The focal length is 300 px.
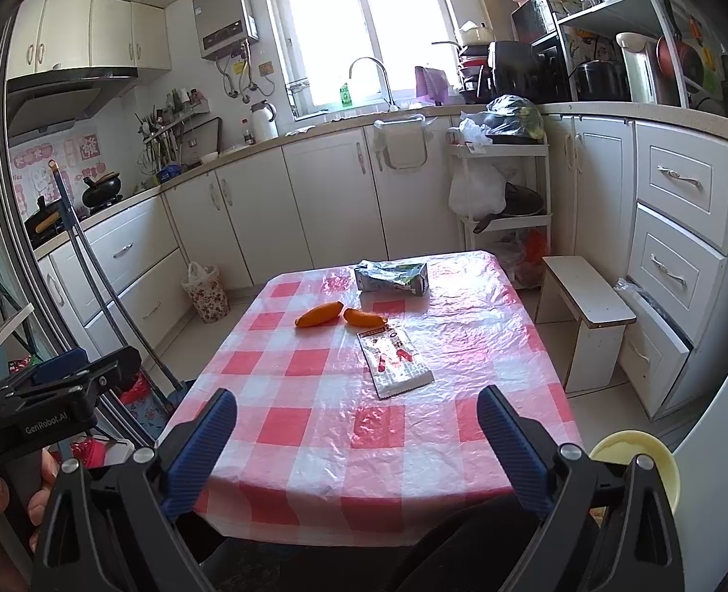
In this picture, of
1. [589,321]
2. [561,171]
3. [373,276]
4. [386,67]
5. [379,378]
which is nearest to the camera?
[379,378]

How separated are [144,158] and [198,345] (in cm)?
142.1

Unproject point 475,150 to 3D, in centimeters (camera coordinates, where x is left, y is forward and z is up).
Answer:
(-36.6, 86.5, 48.1)

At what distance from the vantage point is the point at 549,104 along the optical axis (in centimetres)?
79.8

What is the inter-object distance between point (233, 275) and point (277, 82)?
122.1 cm

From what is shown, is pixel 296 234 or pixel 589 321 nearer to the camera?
pixel 589 321

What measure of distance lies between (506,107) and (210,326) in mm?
1682

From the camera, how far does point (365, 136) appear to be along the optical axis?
1.15 meters

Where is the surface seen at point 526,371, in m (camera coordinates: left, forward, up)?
(-0.194, 0.314, -0.088)

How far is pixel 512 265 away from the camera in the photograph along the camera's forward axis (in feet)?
3.73

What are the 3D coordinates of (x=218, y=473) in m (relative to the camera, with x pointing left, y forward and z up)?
(0.158, 0.257, -0.192)

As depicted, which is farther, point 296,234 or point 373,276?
point 296,234

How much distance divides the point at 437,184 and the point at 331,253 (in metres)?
0.59

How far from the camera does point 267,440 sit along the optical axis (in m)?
0.30

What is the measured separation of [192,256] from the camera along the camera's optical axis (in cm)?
150.8

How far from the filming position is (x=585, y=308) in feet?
2.04

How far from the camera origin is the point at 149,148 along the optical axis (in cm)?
150.1

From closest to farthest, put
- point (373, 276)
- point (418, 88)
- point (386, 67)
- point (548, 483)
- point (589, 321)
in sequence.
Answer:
point (548, 483), point (373, 276), point (589, 321), point (418, 88), point (386, 67)

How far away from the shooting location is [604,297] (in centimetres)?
63.8

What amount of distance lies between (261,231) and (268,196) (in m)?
0.19

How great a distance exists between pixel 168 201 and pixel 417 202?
1308mm

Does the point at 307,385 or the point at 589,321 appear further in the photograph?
the point at 589,321

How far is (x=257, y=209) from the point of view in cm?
135.6
